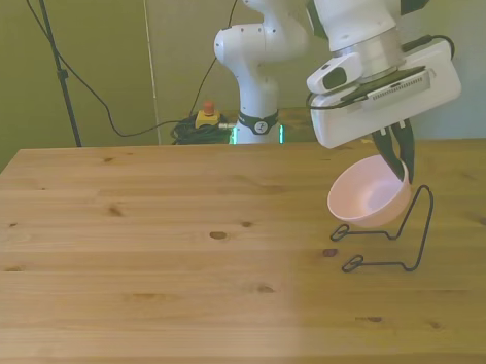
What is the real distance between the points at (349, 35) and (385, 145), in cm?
16.5
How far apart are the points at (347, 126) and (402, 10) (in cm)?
18.9
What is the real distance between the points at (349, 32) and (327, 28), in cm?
3.4
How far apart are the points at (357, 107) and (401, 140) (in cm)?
8.1
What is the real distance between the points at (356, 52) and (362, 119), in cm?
9.4
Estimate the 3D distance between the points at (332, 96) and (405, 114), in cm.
10.6
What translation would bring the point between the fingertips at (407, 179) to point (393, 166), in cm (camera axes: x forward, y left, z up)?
-1.1, 2.5, 2.0
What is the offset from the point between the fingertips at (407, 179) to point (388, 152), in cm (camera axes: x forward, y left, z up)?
-2.0, 3.7, 3.8
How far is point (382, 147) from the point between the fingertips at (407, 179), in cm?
6.4
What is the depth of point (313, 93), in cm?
56.1
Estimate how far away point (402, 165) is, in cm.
58.5
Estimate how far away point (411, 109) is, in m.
0.556
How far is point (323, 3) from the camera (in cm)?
52.4
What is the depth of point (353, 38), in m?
0.519
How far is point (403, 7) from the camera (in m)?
0.578
